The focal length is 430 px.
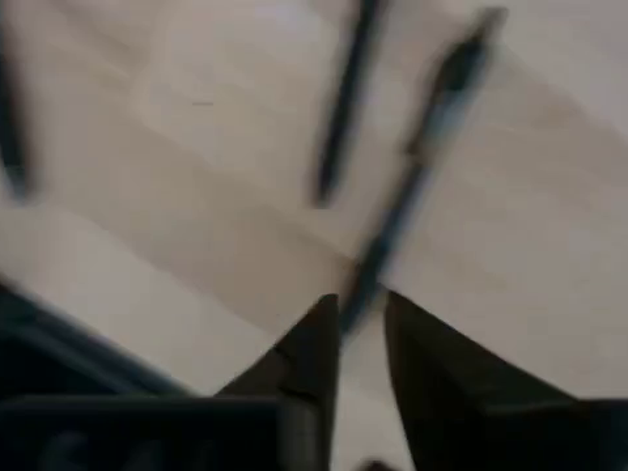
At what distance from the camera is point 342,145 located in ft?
0.500

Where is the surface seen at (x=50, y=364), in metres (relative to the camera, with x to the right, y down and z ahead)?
(-0.107, 0.052, 0.172)

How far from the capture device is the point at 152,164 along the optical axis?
0.155 meters

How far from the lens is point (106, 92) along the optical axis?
5.89 inches

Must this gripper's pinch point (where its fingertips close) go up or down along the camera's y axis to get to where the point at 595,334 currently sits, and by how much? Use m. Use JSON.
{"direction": "down", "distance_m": 0.021}

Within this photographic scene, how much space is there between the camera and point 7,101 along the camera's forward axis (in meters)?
0.150

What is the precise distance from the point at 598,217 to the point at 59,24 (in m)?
0.206

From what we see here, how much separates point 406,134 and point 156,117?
0.089m

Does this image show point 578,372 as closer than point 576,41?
No

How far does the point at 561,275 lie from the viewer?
0.164 meters

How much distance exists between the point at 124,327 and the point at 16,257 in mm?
49

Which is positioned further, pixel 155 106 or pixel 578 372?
pixel 578 372

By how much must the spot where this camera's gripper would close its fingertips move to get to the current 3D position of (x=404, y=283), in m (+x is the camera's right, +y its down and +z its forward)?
(0.024, -0.001, 0.057)

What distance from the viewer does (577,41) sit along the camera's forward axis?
14.3 cm

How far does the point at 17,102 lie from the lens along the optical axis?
15.1 cm

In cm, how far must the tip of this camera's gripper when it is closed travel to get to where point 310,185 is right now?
6.2

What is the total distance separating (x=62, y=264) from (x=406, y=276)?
134mm

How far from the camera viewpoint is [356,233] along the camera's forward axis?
0.161 meters

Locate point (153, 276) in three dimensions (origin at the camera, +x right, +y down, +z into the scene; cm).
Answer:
(-6.3, 1.6, 16.6)

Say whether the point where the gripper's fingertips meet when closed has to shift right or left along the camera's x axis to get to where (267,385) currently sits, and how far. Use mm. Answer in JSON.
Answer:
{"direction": "left", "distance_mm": 19}

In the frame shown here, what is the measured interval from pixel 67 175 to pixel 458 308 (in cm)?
15.8

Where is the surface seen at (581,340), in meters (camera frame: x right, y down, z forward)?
(0.110, 0.043, 0.171)

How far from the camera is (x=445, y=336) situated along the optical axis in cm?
7.9
